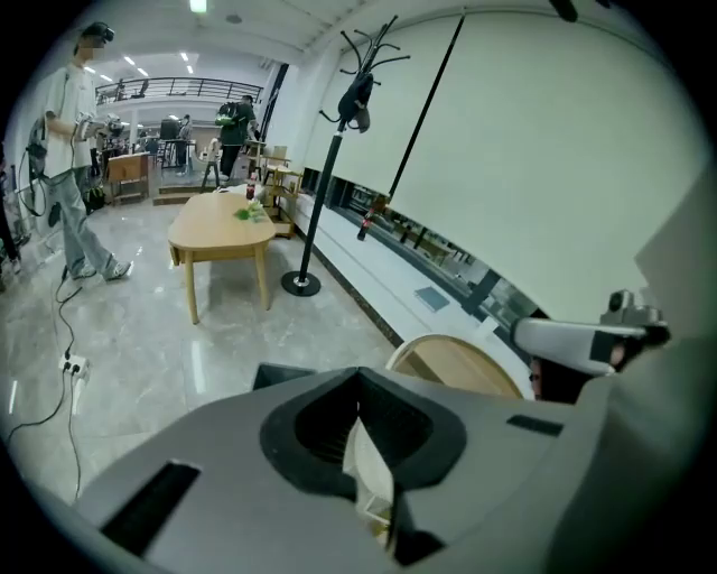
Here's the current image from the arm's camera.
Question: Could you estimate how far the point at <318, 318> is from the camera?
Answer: about 40.7 inches

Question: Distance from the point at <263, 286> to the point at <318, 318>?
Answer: about 15.1 inches

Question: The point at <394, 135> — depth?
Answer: about 38.8 inches

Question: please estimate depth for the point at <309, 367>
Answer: about 30.0 inches

